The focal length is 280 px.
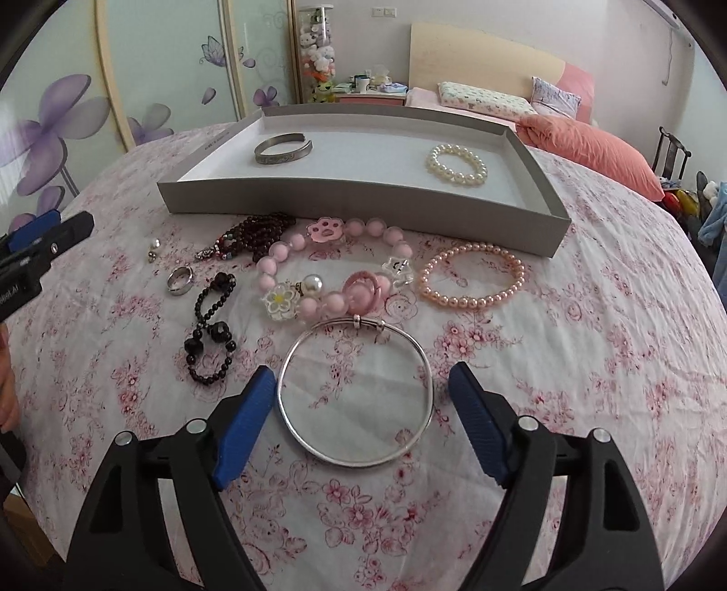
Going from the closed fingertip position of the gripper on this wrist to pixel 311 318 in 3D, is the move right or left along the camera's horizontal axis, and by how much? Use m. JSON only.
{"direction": "left", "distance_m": 0.027}

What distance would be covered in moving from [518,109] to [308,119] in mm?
1657

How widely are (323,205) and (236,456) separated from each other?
5.95 inches

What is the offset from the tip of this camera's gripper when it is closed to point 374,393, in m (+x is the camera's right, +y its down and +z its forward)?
(0.004, 0.006, -0.013)

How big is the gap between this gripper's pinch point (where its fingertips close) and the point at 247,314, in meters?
0.070

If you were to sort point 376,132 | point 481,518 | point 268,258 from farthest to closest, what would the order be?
point 376,132 > point 268,258 > point 481,518

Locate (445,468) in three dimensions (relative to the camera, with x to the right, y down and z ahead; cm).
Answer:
(3.4, 7.0, 9.5)

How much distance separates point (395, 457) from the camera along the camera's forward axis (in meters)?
0.099

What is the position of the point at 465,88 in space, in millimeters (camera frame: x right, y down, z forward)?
(675, -1357, 1383)

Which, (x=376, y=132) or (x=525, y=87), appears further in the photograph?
(x=525, y=87)

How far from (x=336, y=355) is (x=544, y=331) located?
114 millimetres

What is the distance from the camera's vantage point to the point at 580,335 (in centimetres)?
12.9

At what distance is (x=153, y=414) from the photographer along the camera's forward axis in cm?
10.4

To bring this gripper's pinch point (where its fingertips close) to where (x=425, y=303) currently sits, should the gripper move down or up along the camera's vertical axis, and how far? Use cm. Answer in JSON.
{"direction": "up", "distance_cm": 3.3}

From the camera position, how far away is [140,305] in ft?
0.479

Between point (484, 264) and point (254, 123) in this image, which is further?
point (254, 123)

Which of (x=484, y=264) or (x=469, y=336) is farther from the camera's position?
(x=484, y=264)

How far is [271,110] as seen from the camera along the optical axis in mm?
304

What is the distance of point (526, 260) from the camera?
16.6cm

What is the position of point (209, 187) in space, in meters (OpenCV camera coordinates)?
(-0.115, -0.080, 0.176)

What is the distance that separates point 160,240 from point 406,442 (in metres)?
0.230

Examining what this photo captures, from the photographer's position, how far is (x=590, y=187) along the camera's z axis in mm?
252

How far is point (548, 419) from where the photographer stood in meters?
0.102

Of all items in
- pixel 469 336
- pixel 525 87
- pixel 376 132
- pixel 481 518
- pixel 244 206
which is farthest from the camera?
pixel 525 87

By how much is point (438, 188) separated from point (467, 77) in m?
2.031

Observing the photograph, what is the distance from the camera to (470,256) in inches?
6.61

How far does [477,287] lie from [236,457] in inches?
5.64
